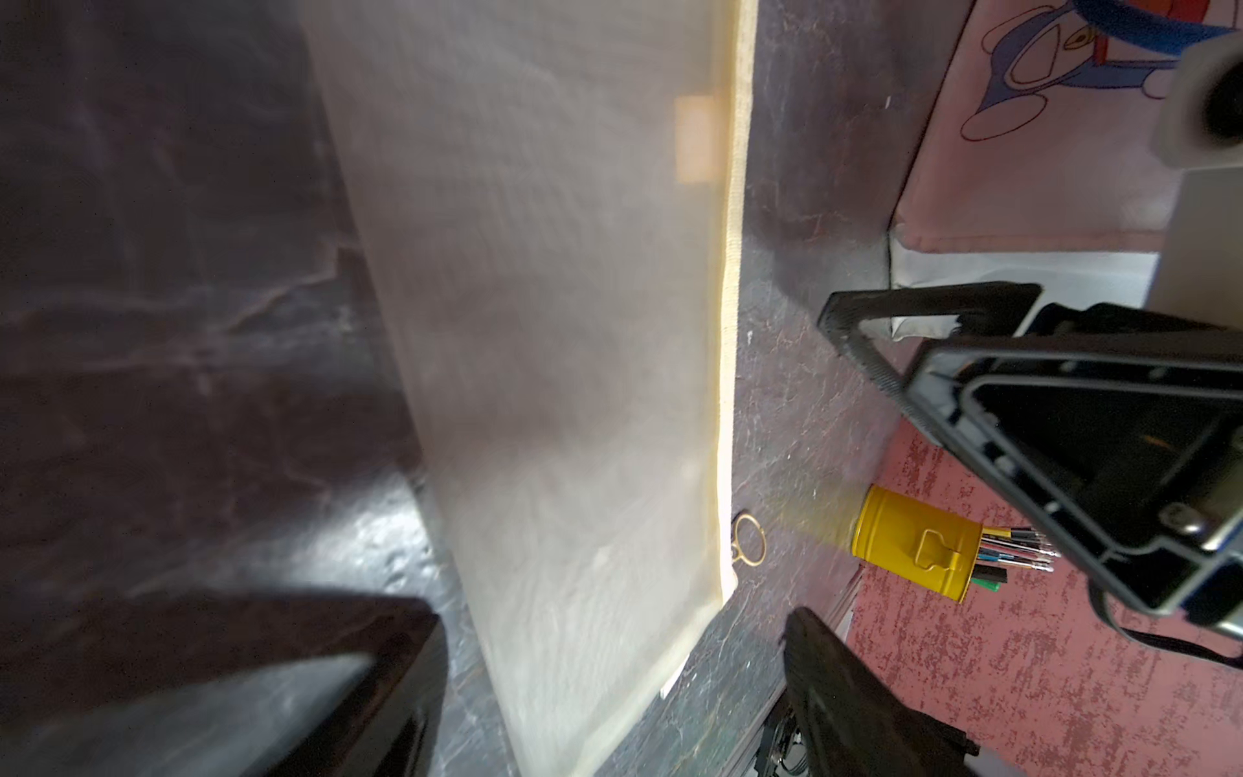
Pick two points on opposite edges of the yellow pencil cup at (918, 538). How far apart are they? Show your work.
True size ≈ 8.4 cm
Opposite edges: (904, 577), (931, 506)
Apparent size = √((931 - 904)² + (577 - 506)²) = 76 px
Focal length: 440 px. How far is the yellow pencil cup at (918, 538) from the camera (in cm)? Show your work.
Distance = focal length × true size / apparent size = 440 × 8.4 / 76 = 48.6 cm
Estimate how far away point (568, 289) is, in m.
0.101
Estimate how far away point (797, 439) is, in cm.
27.0
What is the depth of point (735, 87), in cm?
13.0
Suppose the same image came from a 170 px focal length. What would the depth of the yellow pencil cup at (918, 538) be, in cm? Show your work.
Distance = focal length × true size / apparent size = 170 × 8.4 / 76 = 18.8 cm
